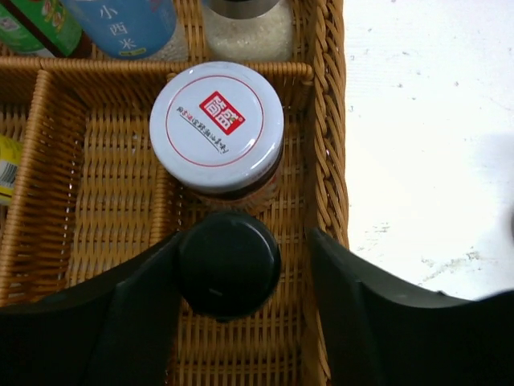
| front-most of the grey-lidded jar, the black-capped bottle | black-capped bottle |
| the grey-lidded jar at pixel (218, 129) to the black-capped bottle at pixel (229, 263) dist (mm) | 59 |
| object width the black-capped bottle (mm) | 40 |
